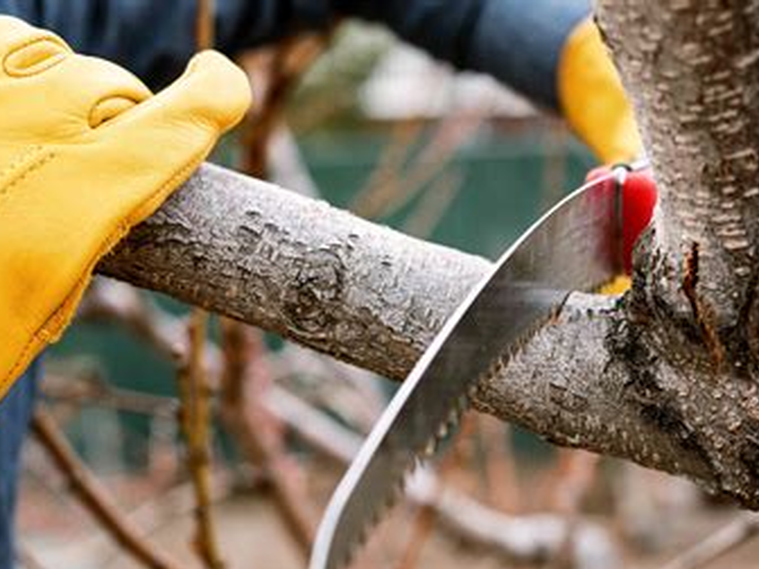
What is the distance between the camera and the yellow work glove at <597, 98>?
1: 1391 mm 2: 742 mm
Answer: 1
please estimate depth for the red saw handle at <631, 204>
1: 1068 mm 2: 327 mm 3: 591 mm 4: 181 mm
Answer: 1
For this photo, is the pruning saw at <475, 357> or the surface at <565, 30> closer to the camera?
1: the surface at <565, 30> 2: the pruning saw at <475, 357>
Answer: 2
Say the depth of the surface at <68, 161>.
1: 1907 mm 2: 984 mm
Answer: 2
